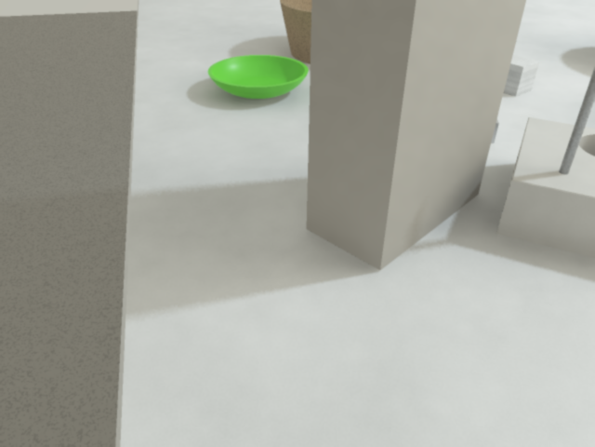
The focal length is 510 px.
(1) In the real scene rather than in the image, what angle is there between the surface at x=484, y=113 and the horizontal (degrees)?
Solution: 90
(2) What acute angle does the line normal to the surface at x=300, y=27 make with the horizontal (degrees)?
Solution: 13
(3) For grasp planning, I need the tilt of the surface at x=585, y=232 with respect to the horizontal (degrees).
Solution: 90
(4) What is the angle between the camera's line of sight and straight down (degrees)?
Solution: 55
